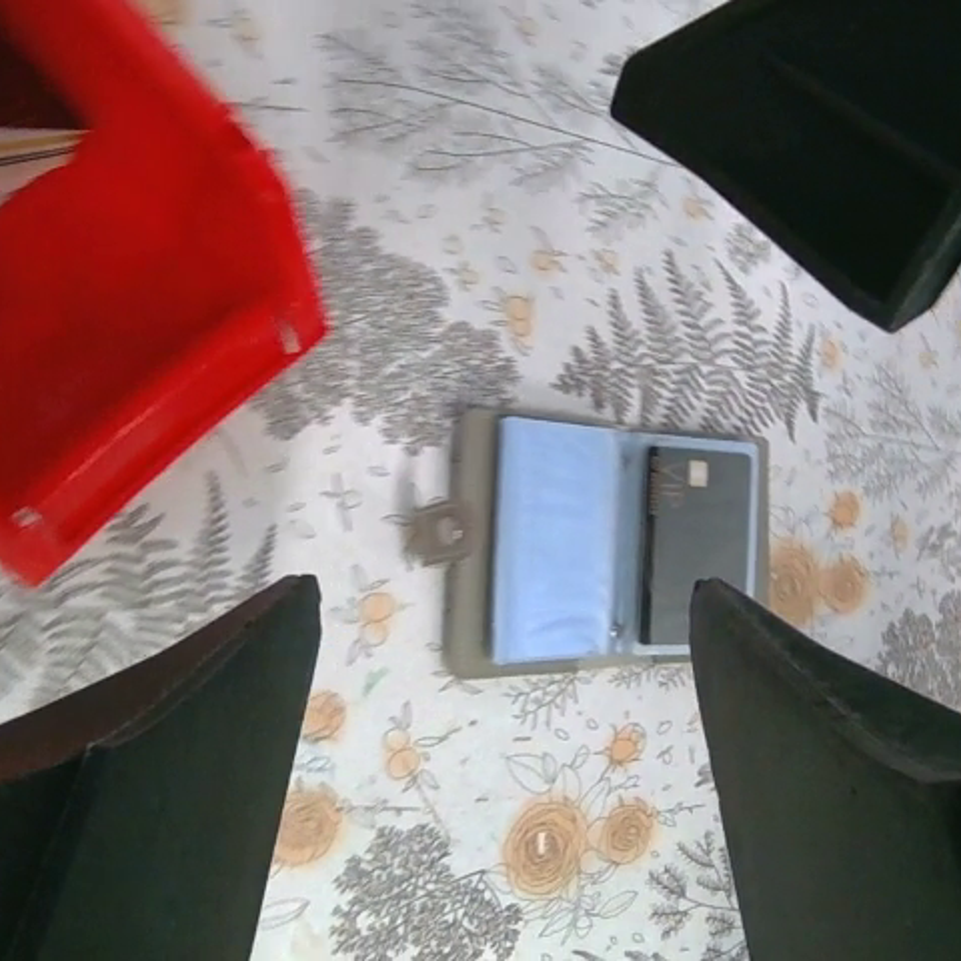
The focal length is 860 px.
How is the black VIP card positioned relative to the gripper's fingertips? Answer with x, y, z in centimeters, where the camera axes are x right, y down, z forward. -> (8.1, -0.3, 22.8)
